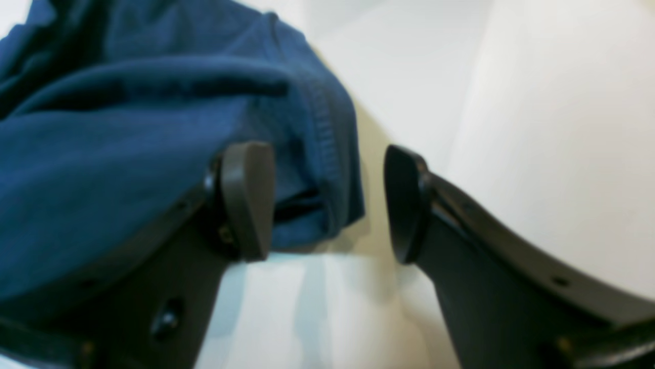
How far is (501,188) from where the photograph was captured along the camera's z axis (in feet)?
0.681

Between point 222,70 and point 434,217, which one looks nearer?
point 434,217

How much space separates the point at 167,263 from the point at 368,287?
5.66 inches

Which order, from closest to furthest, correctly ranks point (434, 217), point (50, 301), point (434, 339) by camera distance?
1. point (50, 301)
2. point (434, 217)
3. point (434, 339)

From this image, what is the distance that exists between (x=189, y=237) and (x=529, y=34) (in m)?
0.286

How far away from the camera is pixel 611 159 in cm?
22.8

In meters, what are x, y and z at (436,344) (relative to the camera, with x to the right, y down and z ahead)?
(0.073, 0.108, 0.189)

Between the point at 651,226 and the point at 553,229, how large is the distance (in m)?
0.099

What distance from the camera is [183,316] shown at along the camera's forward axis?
0.072 m

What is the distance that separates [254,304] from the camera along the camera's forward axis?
172 millimetres

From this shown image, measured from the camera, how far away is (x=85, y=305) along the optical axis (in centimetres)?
4.7

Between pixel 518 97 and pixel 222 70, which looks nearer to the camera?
pixel 222 70

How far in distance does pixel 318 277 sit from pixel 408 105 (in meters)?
0.134

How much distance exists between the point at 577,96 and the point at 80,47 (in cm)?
34.6

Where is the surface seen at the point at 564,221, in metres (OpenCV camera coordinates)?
(0.182, 0.028, 0.215)

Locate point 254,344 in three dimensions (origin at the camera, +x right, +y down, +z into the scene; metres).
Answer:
(-0.045, 0.097, 0.170)

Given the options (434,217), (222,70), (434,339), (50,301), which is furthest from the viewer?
(434,339)

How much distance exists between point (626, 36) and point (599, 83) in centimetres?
6.0

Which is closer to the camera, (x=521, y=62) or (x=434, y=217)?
(x=434, y=217)

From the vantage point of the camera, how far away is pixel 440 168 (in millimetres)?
200

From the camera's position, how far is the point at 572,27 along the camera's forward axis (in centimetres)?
23.4

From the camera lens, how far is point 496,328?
0.203 feet

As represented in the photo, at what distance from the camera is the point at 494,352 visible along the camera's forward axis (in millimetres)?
63
